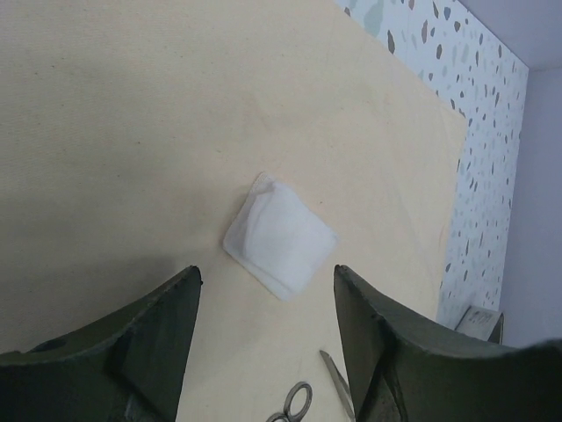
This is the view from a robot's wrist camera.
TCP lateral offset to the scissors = 2.0 cm to the right
